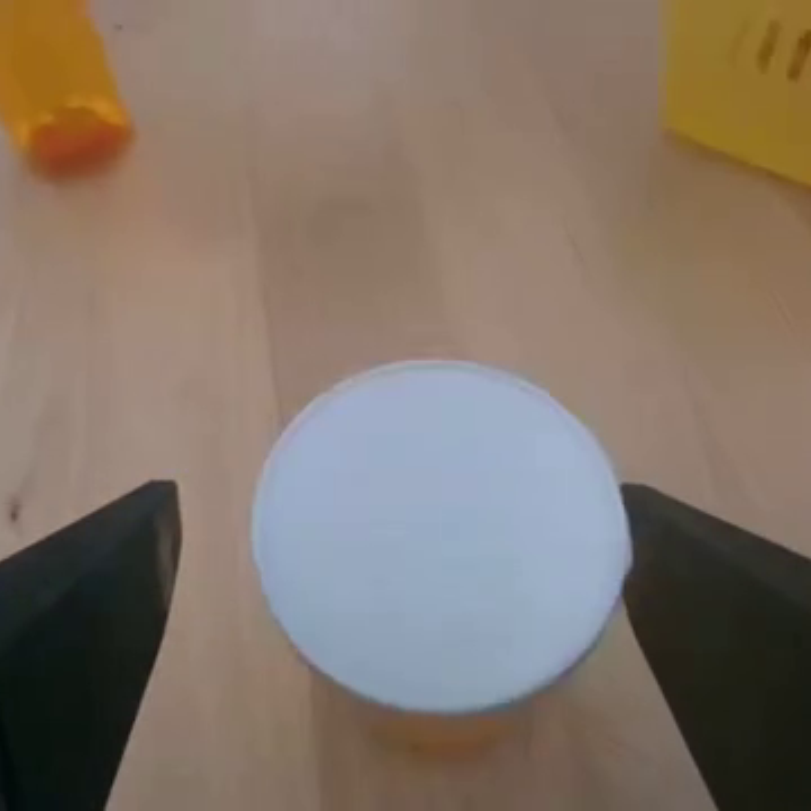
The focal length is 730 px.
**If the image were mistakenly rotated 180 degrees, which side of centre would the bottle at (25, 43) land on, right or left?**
right

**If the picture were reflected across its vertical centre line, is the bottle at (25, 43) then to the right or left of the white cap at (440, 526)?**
right

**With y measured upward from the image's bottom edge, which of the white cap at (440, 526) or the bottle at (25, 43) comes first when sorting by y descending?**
the bottle

